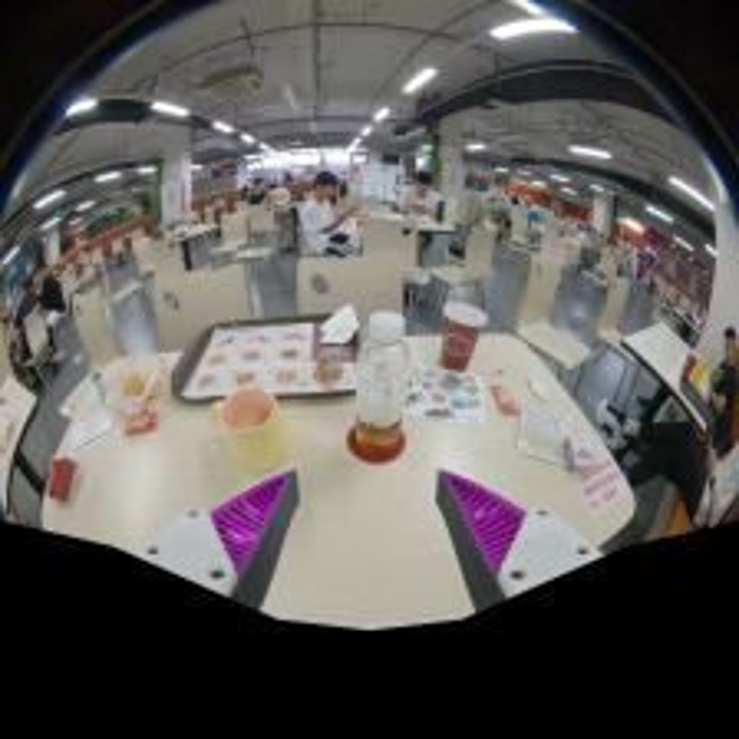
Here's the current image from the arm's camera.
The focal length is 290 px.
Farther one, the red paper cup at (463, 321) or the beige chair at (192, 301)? The beige chair.
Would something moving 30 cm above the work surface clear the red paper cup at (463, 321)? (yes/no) Yes.
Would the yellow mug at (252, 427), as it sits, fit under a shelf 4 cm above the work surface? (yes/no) No.
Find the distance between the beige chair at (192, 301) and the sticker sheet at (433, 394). 78.4 cm.
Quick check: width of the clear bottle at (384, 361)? 5.9 cm.
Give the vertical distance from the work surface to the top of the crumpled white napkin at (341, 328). 4.1 cm.
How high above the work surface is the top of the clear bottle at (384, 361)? 20.5 cm.
